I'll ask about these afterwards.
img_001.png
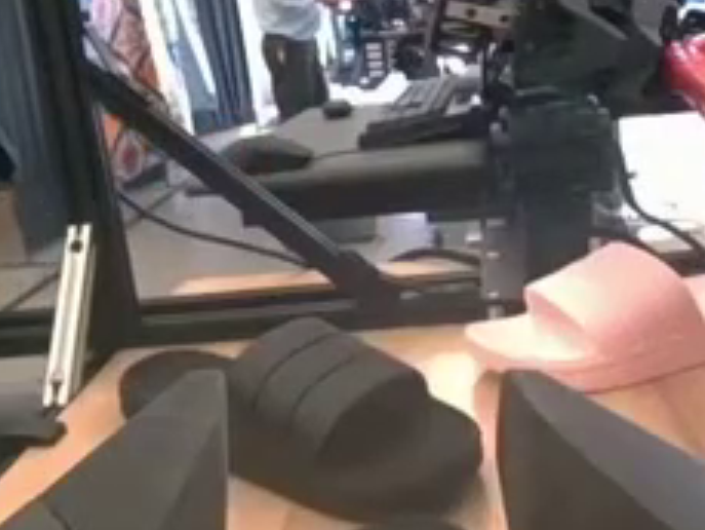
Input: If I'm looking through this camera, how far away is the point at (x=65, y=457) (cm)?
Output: 63.3
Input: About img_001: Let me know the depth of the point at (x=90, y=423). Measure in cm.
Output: 67.8
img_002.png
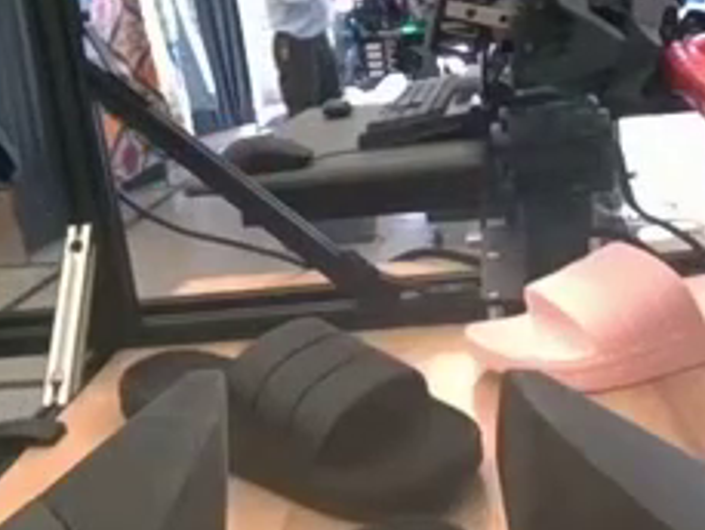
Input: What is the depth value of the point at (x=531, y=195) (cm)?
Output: 75.6
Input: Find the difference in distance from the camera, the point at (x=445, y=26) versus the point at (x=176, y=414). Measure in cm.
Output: 49.3
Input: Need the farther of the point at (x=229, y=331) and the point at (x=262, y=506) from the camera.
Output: point at (x=229, y=331)
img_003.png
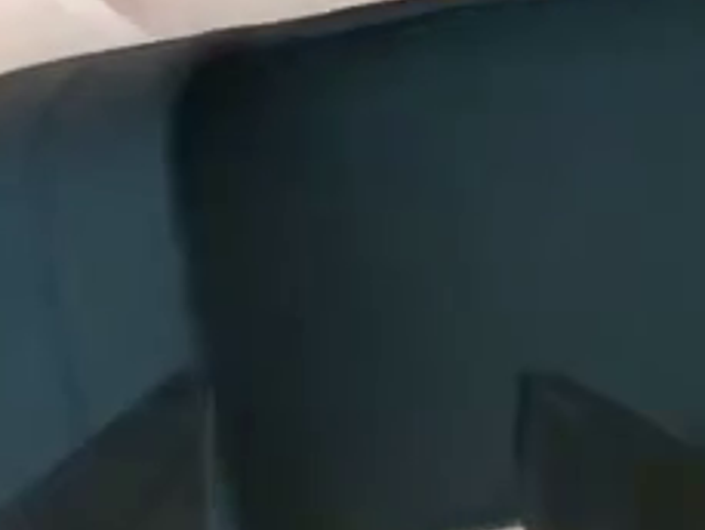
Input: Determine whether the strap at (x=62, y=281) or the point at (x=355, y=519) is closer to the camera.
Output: strap at (x=62, y=281)
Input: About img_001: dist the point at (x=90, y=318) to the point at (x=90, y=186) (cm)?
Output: 10.6
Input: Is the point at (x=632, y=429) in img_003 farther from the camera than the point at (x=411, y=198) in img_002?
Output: Nope
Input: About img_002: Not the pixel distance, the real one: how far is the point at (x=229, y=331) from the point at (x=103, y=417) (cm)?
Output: 15.0
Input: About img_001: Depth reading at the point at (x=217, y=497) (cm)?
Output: 9.6
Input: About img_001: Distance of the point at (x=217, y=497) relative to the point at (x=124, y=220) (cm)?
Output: 74.5
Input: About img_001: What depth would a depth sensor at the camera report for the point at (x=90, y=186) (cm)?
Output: 76.8
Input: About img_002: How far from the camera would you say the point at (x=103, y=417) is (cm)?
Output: 68.8
